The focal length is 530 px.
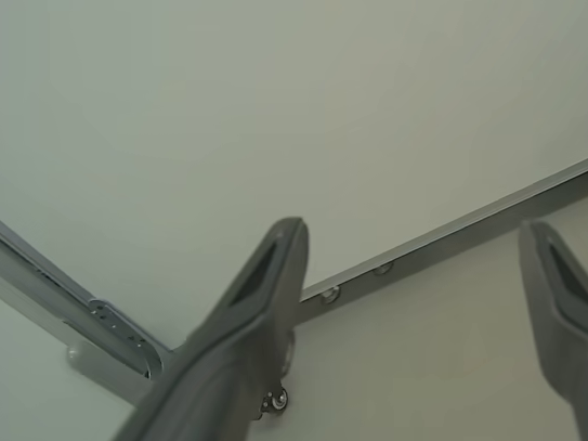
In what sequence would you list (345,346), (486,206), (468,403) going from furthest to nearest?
(345,346) → (486,206) → (468,403)

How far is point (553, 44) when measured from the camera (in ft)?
1.929

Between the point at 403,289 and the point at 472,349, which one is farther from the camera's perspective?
the point at 403,289

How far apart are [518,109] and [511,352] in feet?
1.019

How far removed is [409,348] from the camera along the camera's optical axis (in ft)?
2.475

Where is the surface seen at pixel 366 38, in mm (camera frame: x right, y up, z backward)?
(86, 217, -618)

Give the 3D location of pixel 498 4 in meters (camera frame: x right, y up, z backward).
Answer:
(0.235, 0.250, -0.571)

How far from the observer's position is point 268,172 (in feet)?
2.461

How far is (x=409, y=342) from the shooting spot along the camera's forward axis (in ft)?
2.494

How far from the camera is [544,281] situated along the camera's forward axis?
0.085 m

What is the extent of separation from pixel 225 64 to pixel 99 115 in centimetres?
18.5

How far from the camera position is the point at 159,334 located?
38.29 inches

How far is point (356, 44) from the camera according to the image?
62.4 cm

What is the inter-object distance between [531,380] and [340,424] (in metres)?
0.274

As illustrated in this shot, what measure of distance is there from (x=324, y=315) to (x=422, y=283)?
0.193m

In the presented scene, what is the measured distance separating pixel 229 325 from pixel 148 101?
26.13 inches

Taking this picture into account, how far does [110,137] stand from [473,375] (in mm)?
563

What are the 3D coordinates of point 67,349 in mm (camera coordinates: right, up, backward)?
(-309, -178, -812)

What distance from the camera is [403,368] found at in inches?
29.00

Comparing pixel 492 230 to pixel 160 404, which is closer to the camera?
pixel 160 404

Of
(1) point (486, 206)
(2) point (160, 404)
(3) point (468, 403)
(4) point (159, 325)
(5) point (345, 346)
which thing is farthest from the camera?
(4) point (159, 325)

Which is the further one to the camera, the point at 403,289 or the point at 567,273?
the point at 403,289

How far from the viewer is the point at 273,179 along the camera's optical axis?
0.754 m
